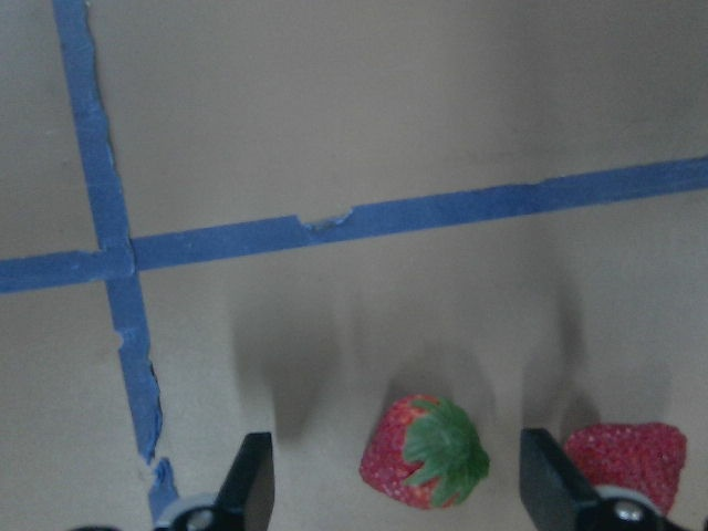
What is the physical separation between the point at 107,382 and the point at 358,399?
0.253 feet

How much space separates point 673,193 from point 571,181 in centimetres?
3.3

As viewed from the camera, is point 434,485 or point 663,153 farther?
point 663,153

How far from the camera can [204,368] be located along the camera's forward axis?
0.516 ft

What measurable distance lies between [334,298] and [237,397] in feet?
0.142

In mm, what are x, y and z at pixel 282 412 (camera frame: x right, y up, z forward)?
(-23, -45, 160)

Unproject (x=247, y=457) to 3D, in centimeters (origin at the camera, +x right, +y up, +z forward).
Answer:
(-2.8, -5.0, 13.5)

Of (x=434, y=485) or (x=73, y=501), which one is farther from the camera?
(x=73, y=501)

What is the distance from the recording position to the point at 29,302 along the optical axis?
0.499 ft

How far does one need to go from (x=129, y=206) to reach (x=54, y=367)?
0.179 feet

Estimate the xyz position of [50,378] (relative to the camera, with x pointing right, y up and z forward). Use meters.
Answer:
(-0.092, -0.034, 0.155)

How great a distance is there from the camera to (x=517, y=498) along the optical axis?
0.555 ft

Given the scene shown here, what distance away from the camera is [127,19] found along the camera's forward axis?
0.145 m

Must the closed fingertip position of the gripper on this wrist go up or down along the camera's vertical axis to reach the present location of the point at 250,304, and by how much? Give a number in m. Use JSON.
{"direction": "up", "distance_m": 0.046}

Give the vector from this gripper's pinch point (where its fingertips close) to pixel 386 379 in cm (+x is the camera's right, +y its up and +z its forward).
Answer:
(-0.2, 2.2, 0.1)

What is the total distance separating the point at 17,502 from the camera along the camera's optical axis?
15.9 cm

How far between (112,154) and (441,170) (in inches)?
3.80

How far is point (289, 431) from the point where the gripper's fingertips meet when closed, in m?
0.034

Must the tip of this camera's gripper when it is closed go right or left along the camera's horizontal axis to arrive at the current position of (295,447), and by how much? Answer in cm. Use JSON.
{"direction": "left", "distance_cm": 3.1}

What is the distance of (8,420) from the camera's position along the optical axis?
0.156 meters

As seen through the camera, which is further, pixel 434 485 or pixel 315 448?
pixel 315 448

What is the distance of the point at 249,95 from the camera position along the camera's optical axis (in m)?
0.149

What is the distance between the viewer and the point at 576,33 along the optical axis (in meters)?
0.151

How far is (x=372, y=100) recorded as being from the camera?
0.150 metres

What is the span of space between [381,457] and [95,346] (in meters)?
0.091
